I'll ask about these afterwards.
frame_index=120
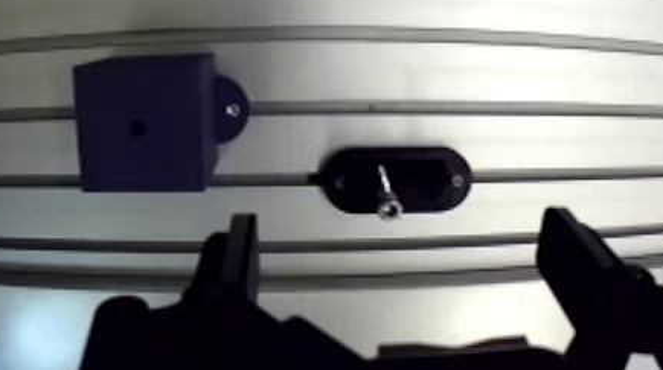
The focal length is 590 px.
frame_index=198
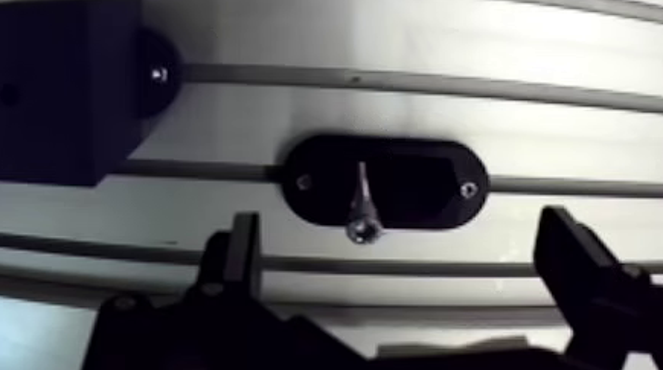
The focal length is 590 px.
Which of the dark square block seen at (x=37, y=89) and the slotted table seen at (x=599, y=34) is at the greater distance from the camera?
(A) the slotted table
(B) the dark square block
A
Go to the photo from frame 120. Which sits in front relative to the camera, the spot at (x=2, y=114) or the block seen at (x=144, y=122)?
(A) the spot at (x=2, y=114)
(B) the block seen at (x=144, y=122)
B
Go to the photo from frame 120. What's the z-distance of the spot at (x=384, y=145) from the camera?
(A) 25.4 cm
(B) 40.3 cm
B
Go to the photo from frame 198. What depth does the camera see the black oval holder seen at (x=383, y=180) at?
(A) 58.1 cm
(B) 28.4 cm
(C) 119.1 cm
B
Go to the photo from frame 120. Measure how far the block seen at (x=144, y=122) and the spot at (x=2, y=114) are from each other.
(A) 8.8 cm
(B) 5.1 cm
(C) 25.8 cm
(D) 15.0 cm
D
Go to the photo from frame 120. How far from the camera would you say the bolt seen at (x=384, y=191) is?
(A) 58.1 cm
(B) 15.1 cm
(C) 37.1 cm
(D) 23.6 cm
C
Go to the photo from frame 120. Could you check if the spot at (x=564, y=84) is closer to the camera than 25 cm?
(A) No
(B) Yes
A
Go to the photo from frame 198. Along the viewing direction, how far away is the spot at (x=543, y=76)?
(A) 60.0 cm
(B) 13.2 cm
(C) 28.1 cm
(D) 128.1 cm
C
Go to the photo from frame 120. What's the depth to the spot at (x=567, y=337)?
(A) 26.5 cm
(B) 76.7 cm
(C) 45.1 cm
C
